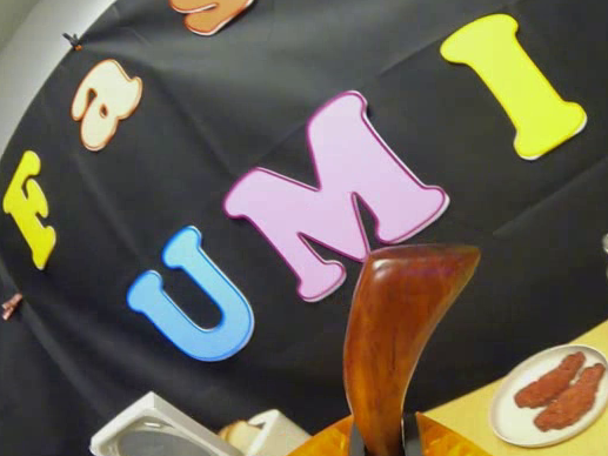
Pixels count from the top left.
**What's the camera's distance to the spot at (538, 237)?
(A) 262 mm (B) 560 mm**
(B)

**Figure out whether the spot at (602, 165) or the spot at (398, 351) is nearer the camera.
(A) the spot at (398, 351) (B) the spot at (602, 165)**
(A)

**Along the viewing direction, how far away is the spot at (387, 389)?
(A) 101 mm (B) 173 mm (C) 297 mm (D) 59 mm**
(A)

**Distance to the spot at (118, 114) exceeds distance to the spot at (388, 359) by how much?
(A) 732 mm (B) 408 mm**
(A)

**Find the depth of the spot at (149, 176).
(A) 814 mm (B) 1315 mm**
(A)

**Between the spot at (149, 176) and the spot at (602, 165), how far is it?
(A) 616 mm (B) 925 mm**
(B)

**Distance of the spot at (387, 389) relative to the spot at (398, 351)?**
15 mm.

